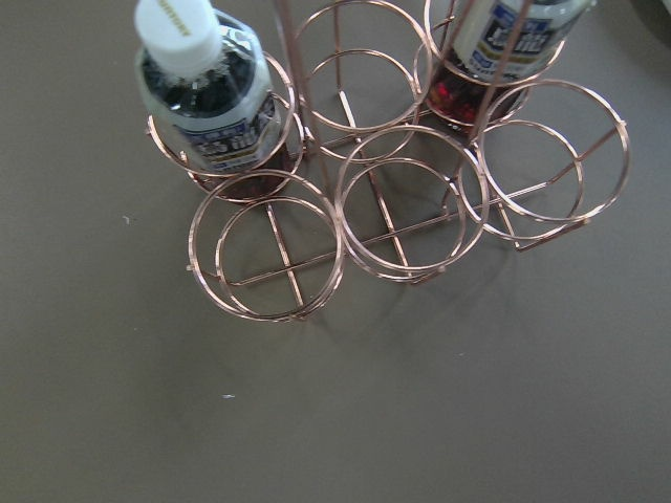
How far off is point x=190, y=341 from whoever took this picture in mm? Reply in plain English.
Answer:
That's 378 millimeters.
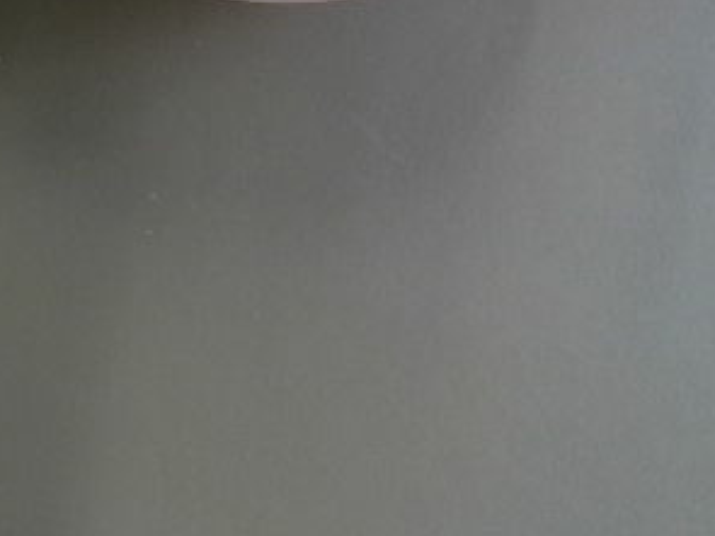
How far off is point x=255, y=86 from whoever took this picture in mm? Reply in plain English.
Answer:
That's 366 millimeters.
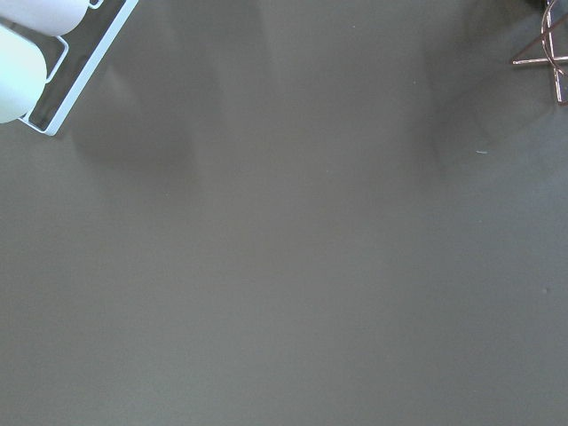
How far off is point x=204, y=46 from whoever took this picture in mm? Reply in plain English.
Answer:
That's 395 millimeters.
